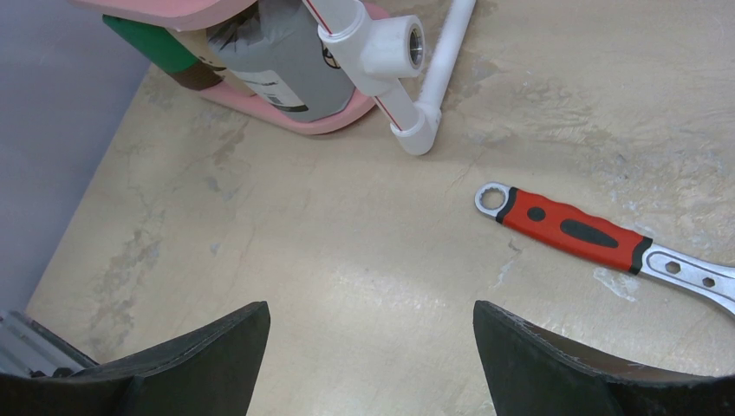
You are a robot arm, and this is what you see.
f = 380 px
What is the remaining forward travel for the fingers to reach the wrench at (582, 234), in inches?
4.5
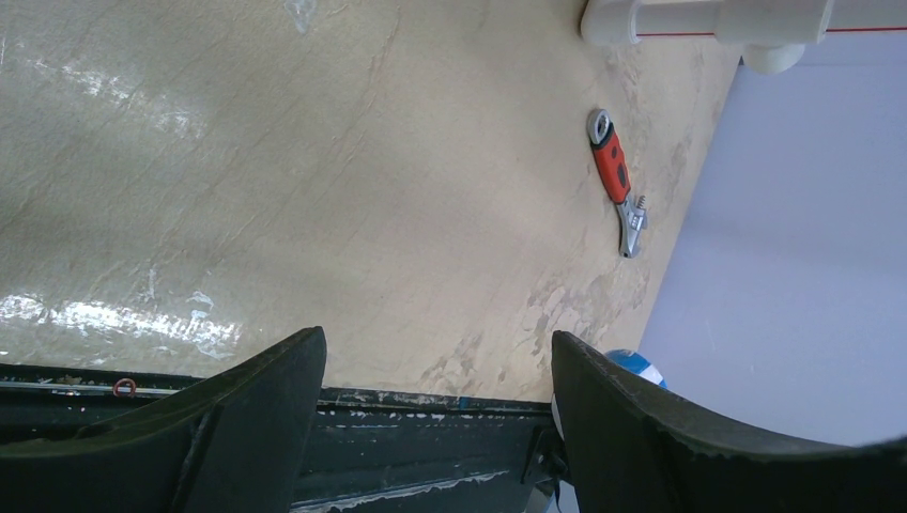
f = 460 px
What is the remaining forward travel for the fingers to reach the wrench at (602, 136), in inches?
12.8
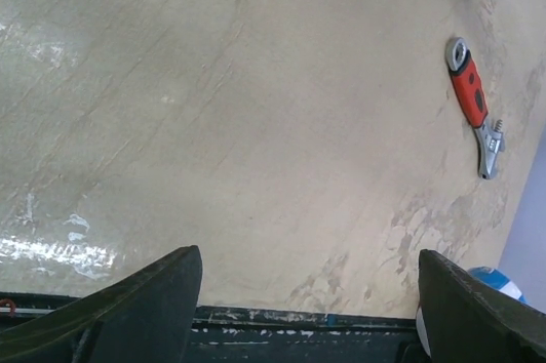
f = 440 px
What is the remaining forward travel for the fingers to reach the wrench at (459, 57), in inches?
13.2
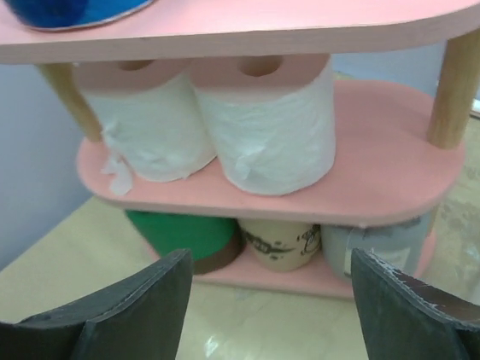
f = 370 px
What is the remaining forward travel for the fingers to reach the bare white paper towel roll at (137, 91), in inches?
6.2
